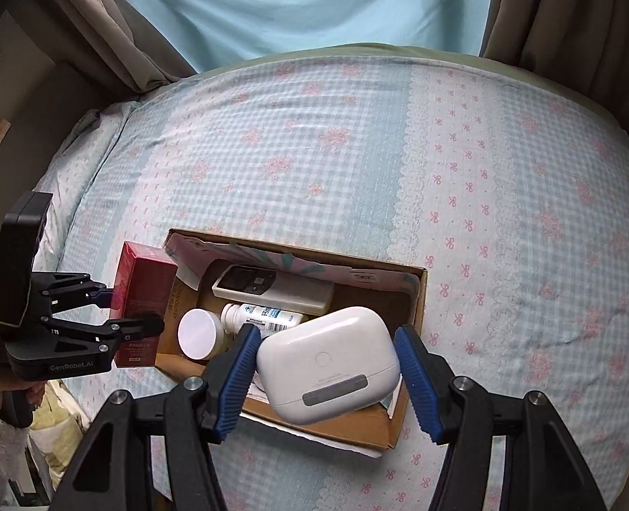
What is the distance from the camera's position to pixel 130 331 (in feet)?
0.506

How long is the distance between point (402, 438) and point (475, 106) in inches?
20.77

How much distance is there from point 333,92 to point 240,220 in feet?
0.992

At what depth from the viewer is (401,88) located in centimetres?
41.1

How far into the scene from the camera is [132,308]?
6.46 inches

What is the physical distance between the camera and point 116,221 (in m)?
0.513

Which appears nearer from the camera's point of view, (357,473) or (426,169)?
(357,473)

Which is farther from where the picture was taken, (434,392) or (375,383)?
(375,383)

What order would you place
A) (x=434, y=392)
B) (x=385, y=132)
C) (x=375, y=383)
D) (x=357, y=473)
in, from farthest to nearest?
(x=385, y=132) → (x=357, y=473) → (x=375, y=383) → (x=434, y=392)

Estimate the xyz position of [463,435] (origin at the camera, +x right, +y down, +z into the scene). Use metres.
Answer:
(0.039, 0.048, 0.051)

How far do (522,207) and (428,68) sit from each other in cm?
33.7

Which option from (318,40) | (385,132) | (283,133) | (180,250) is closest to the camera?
(180,250)

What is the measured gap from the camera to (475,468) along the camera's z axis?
4.0 cm

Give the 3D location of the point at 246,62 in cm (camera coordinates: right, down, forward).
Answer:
(-19.0, -51.5, 56.5)

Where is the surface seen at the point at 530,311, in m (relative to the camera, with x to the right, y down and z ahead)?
(0.270, 0.070, 0.250)

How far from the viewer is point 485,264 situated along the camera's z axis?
288 millimetres

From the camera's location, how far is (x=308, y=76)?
1.575 ft

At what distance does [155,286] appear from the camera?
0.579 ft

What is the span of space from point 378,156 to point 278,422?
14.44 inches

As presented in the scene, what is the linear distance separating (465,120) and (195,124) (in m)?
0.565

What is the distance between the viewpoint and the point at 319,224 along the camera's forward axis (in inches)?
14.39

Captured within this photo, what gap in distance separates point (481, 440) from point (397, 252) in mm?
290
